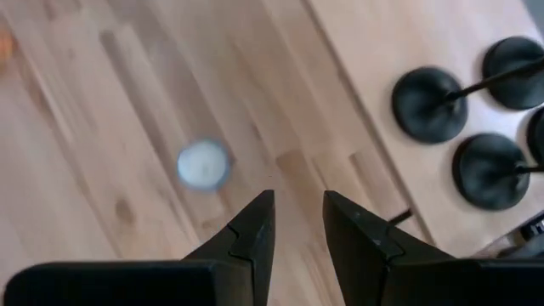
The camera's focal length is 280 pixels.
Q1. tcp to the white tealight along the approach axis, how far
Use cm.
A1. Moving straight along its axis, the tool tip reaches the level of the white tealight after 21.0 cm.

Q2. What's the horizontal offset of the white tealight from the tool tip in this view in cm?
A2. Laterally, the white tealight lies away from the gripper tips by 10.0 cm left.

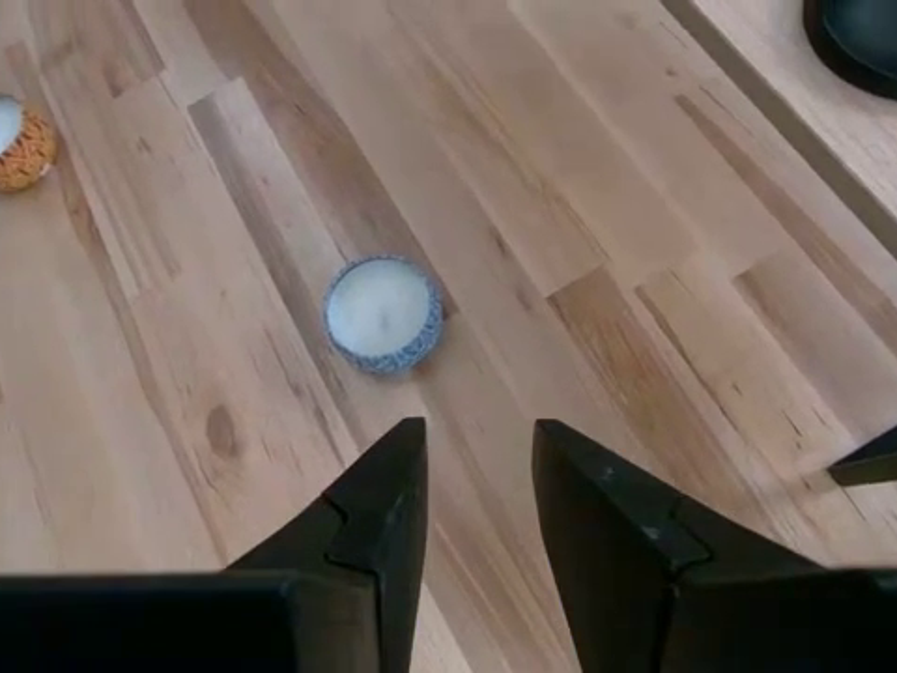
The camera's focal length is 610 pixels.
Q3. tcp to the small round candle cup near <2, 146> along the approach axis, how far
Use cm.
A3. Moving straight along its axis, the tool tip reaches the level of the small round candle cup near <2, 146> after 30.8 cm.

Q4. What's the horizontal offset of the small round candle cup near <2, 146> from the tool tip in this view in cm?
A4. Laterally, the small round candle cup near <2, 146> lies away from the gripper tips by 28.7 cm left.

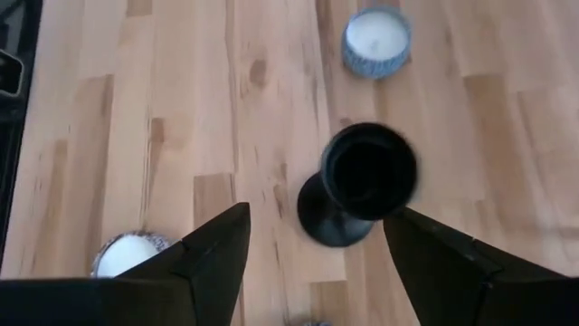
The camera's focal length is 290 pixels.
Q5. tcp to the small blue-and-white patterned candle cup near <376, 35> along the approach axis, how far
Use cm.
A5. Moving straight along its axis, the tool tip reaches the level of the small blue-and-white patterned candle cup near <376, 35> after 19.9 cm.

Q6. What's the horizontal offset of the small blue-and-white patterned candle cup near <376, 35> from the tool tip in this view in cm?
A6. Laterally, the small blue-and-white patterned candle cup near <376, 35> lies away from the gripper tips by 6.4 cm right.

